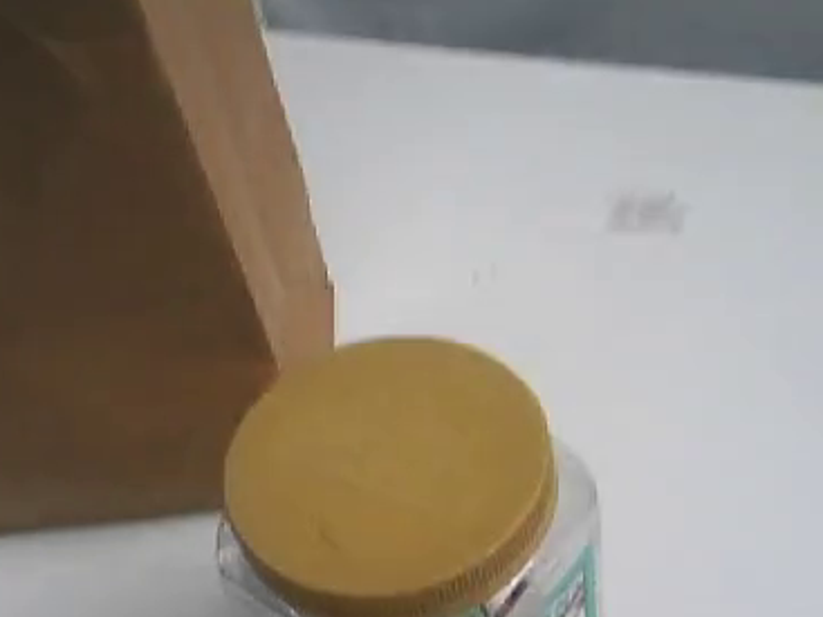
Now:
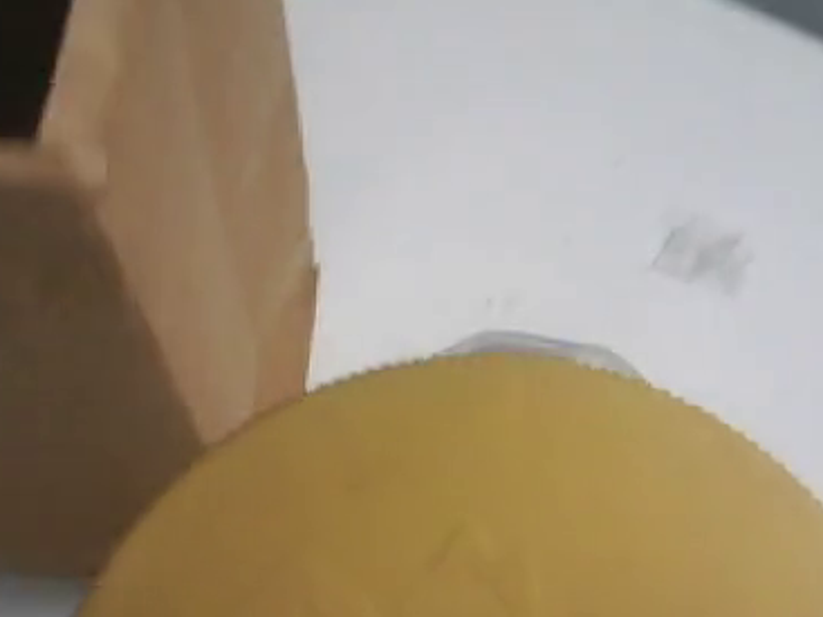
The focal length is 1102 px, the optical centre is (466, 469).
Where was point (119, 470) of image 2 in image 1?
[176, 300]
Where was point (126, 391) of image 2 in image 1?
[165, 165]
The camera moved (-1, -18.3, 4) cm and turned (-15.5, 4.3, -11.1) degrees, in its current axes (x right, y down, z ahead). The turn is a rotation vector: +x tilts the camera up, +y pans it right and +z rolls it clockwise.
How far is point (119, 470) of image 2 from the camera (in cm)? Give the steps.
Match in image 1: (176, 300)
Lens distortion: small
With the camera's turn undone = (176, 300) rotated by (15.5, -4.3, 11.1) degrees = (128, -103)
Parallax in y = -103 − 470 = -573 px
Pixels from centre = -103 − 469 = -572 px
Depth = (focal length × move down − pixels from centre × move ahead) ÷ parallax = (1102 × (-18.3) − (-572) × 4) ÷ (-573) = (-20166.6 − (-2288)) ÷ (-573) = -17878.6 ÷ (-573) = 31.2 cm
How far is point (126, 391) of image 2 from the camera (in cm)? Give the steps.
Match in image 1: (165, 165)
Lens distortion: small
With the camera's turn undone = (165, 165) rotated by (15.5, -4.3, 11.1) degrees = (134, -275)
Parallax in y = -275 − 391 = -666 px
Pixels from centre = -275 − 469 = -744 px
Depth = (focal length × move down − pixels from centre × move ahead) ÷ parallax = (1102 × (-18.3) − (-744) × 4) ÷ (-666) = (-20166.6 − (-2976)) ÷ (-666) = -17190.6 ÷ (-666) = 25.8 cm
